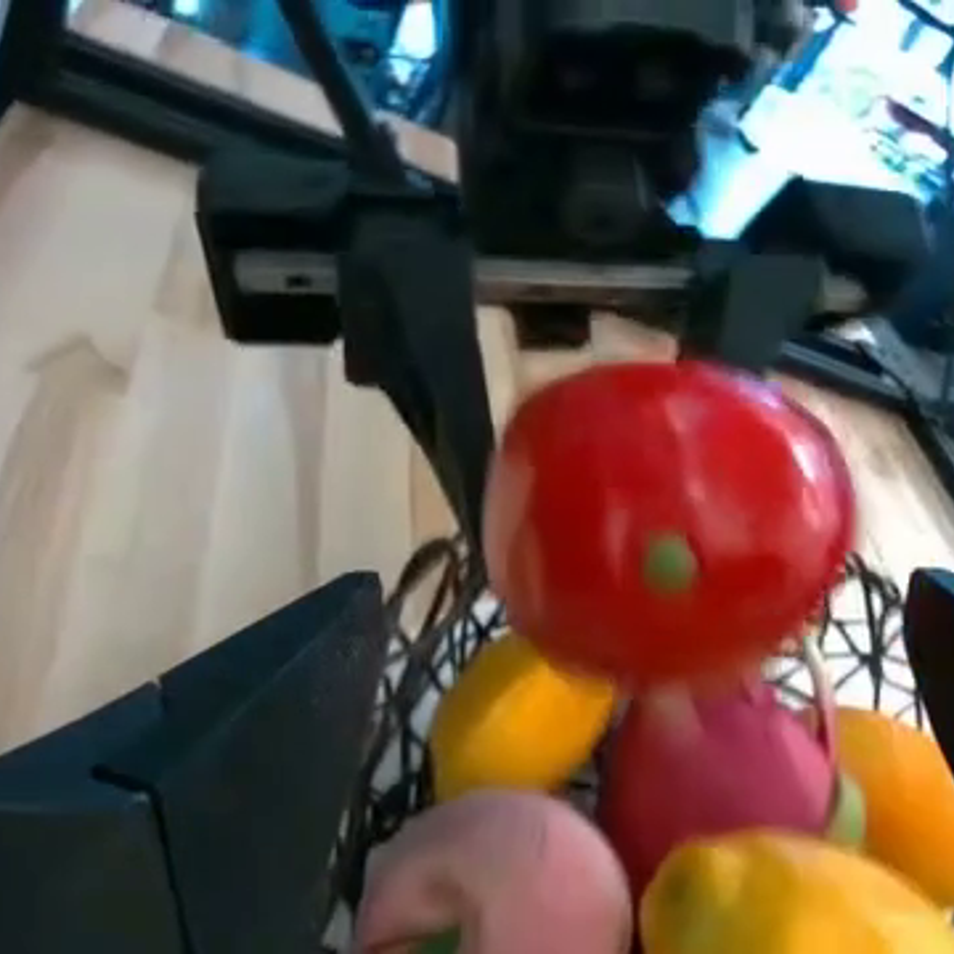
At a constant speed, which of the glossy red apple at (671, 494) or the yellow fruit at (523, 714) would the camera reach sooner if heading straight for it? Answer: the glossy red apple
If a reach ended at the glossy red apple at (671, 494) instead of the yellow fruit at (523, 714), which way must the arm go to fix it, right or left? Answer: left
Putting the yellow fruit at (523, 714) into the spot the glossy red apple at (671, 494) currently occupies means moving it which way in the image, left or right? Answer: right
Would a depth camera at this viewpoint give the yellow fruit at (523, 714) a lesser depth reading than the glossy red apple at (671, 494)? Answer: no
